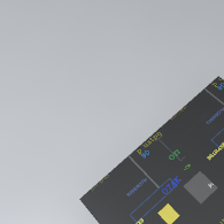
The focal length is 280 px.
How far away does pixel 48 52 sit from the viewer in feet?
1.219

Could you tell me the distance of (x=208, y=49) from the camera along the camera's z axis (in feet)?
0.999

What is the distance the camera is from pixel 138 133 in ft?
0.915

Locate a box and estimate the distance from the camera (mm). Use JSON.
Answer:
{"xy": [204, 193], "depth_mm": 207}

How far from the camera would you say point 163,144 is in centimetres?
24.1
